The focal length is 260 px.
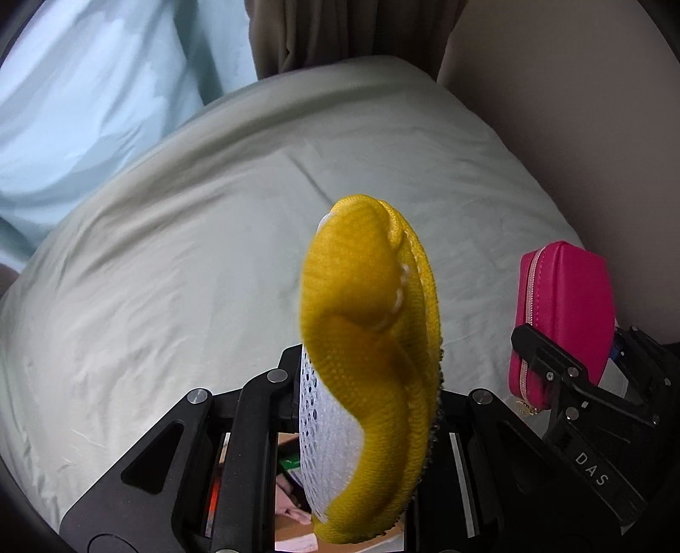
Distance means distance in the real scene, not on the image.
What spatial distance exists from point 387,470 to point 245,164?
0.418 m

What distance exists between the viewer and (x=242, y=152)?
1.226ft

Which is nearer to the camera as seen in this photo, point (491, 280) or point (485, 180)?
point (491, 280)

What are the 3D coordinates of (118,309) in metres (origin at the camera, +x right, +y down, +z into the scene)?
(-0.355, 0.067, 0.306)

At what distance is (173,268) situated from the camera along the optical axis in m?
0.333

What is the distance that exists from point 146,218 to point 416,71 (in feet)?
2.107

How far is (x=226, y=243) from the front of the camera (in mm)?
353

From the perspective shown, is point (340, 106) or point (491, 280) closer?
point (491, 280)

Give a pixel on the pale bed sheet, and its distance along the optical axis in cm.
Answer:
(170,277), 33.1 cm

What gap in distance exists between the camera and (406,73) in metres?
0.459

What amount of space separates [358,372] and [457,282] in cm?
34.3

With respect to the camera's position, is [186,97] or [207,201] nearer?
[207,201]

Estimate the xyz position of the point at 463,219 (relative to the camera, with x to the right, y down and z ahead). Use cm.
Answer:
(20.8, -8.1, 38.6)

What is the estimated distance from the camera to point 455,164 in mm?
423

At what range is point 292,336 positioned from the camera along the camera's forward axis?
318mm

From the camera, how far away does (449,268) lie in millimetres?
357

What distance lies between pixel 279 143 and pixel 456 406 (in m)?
0.426

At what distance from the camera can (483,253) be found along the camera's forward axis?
36.7cm
